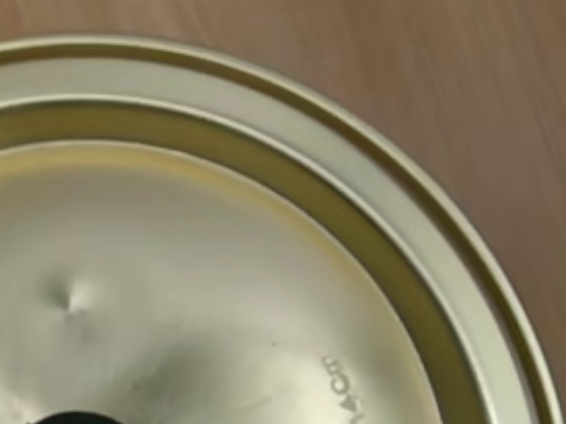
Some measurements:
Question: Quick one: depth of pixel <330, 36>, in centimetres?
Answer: It's 30.7 centimetres away.

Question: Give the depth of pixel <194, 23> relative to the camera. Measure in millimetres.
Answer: Somewhere near 292 millimetres.

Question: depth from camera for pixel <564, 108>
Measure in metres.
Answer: Pixel <564, 108> sits about 0.327 metres away.

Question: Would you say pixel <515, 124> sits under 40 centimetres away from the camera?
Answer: yep

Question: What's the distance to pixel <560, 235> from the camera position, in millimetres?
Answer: Close to 305 millimetres.

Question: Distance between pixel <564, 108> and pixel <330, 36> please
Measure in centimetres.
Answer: It comes to 9.4 centimetres.

